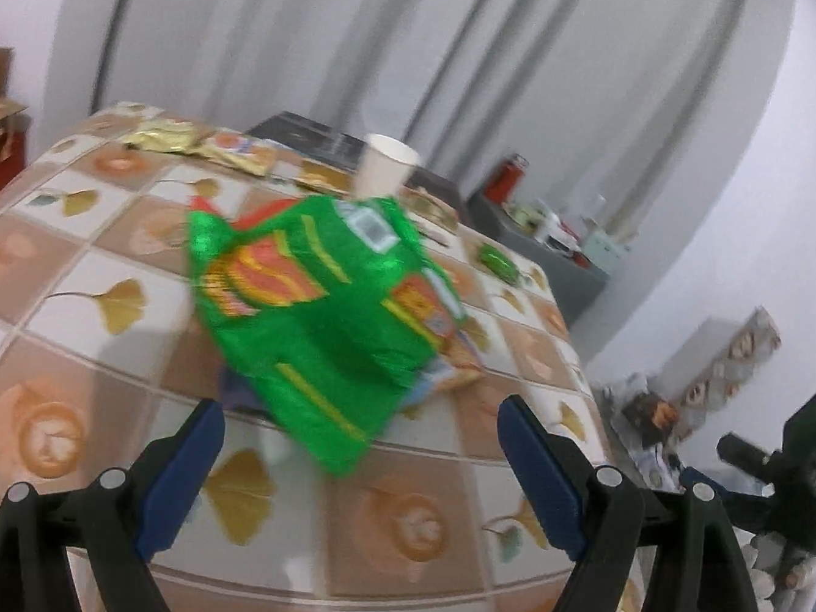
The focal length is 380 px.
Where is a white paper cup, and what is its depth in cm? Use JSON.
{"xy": [384, 170], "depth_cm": 44.4}
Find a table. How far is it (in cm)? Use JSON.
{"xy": [54, 342], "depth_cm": 16.3}
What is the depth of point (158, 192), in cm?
31.4
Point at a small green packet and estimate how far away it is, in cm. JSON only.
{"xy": [498, 262], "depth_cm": 50.2}
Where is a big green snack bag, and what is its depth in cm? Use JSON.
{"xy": [324, 310], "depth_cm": 24.7}
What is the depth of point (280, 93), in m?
0.966
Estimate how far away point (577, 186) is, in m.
1.267
